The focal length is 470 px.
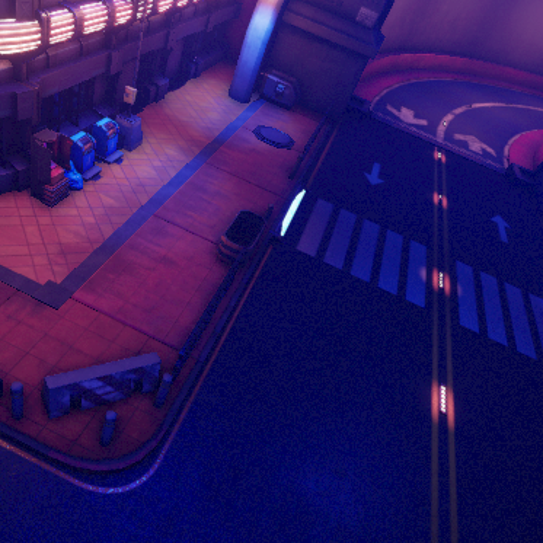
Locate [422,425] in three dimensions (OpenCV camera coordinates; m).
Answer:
(4.02, 4.25, 12.96)

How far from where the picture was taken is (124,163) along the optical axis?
57.1ft

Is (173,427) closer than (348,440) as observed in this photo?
Yes

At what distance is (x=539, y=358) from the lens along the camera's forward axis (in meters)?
17.7

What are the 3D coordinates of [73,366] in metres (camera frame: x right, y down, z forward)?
(-4.52, 2.15, 9.89)

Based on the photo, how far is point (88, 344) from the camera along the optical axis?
10.5m

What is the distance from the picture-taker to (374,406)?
12.8 metres

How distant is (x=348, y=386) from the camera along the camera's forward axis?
514 inches

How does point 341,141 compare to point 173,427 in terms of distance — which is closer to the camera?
point 173,427

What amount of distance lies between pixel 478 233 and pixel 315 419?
16104 mm

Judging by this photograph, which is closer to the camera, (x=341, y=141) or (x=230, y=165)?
(x=230, y=165)

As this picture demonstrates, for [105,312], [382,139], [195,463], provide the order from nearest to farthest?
[195,463], [105,312], [382,139]

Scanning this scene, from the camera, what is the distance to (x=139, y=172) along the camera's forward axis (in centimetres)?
1731

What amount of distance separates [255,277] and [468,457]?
25.8 ft

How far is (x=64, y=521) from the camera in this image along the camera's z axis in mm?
7499

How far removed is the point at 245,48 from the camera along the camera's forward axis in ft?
82.0

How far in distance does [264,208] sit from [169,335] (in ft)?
26.9

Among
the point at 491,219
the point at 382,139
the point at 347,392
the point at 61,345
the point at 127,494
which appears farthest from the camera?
the point at 382,139

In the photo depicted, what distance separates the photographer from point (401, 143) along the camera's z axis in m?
30.8

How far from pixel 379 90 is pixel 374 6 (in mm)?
11491

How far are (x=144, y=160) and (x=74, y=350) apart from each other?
32.5ft

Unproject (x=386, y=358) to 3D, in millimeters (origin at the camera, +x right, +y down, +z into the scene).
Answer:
(3379, 2727, 14596)

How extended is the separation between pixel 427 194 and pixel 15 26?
20276 millimetres
